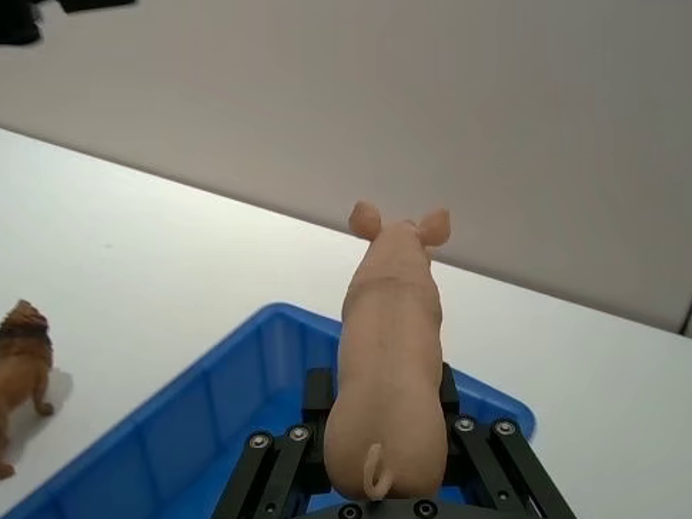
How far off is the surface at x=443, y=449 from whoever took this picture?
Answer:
5.7 inches
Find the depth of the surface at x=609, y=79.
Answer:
15.5 inches
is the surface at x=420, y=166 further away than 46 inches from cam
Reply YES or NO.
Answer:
NO
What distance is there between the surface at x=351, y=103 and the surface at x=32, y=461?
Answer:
14.4 inches
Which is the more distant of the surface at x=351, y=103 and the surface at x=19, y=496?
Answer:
the surface at x=351, y=103
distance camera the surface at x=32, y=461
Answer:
13.9 inches
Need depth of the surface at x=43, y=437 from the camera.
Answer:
14.6 inches
